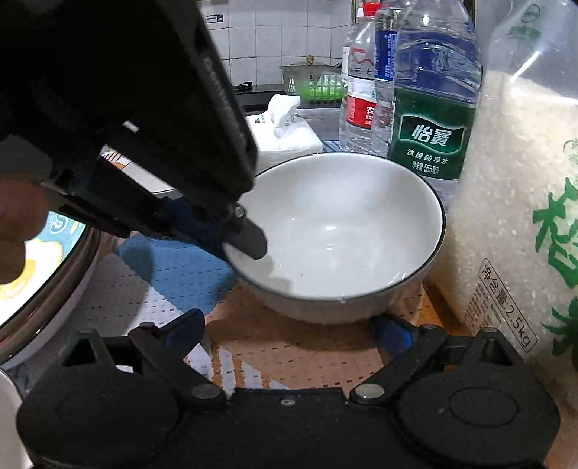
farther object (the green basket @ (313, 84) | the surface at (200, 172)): green basket @ (313, 84)
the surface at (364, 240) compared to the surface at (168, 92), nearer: surface at (168, 92)
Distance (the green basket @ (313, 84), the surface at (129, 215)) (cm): 33.1
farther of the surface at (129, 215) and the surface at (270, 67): surface at (270, 67)
